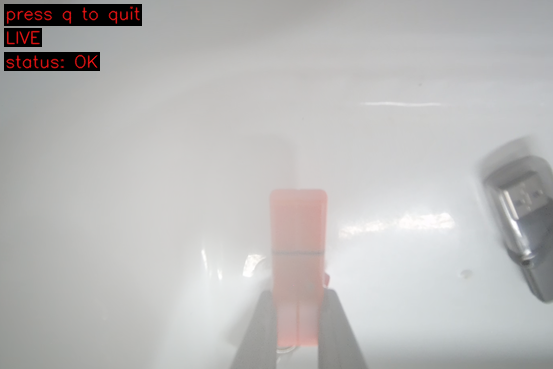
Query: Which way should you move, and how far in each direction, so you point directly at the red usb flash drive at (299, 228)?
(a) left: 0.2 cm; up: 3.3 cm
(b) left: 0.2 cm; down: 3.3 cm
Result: (a)
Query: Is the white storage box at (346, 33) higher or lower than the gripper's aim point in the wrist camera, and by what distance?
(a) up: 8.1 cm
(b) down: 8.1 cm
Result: (a)
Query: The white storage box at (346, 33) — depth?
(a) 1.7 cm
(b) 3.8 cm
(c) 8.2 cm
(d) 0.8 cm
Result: (c)
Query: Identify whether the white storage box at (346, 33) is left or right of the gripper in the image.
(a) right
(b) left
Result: (a)
